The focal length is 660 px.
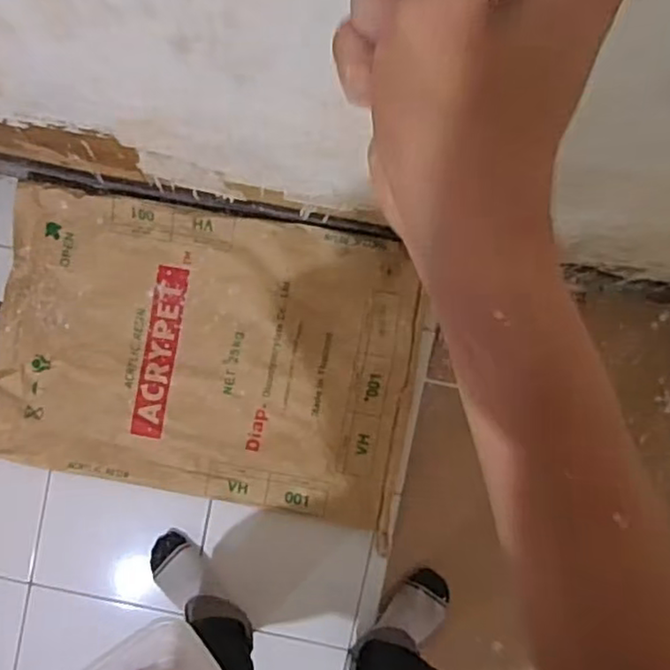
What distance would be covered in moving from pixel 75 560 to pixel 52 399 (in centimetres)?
32.4

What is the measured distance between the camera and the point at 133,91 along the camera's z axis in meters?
0.752

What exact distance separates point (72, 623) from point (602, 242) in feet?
3.688

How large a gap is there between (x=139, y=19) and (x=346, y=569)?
3.143ft

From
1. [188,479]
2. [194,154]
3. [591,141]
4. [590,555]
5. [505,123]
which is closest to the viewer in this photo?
[505,123]

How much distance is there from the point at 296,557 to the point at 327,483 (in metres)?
0.155

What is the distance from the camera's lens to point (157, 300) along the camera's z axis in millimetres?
1164

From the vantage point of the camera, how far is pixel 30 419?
3.628 feet

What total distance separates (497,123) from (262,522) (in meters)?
1.070

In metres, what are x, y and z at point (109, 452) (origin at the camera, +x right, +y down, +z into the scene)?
(-0.411, 0.213, 1.118)

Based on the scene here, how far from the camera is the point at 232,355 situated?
1178 mm

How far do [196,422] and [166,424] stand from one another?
5.5cm

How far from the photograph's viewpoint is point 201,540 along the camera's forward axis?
1161 mm

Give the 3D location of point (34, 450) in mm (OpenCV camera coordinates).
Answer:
(-546, 208, 1095)

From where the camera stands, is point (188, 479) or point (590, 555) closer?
point (590, 555)

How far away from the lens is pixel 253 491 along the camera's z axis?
1.162 meters

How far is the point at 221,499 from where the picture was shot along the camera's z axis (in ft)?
3.793

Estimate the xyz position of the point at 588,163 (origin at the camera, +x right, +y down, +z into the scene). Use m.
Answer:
(0.257, -0.176, 0.786)

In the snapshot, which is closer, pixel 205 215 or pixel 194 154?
pixel 194 154

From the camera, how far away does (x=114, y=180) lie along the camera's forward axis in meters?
1.122

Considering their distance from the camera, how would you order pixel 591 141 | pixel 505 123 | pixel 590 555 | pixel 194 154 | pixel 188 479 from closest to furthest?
pixel 505 123 < pixel 590 555 < pixel 591 141 < pixel 194 154 < pixel 188 479

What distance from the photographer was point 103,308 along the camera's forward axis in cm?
115.6

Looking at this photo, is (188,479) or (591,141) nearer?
(591,141)
